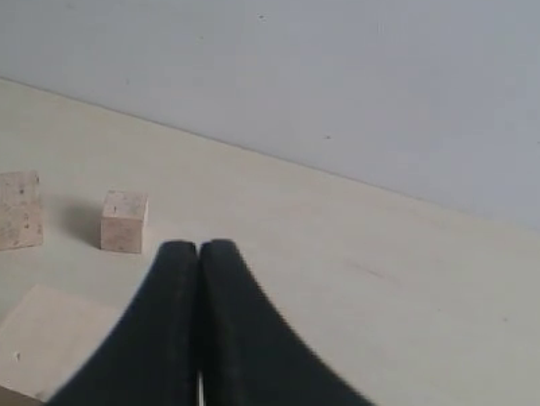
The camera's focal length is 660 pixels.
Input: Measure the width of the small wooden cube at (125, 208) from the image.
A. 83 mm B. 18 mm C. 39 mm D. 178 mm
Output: C
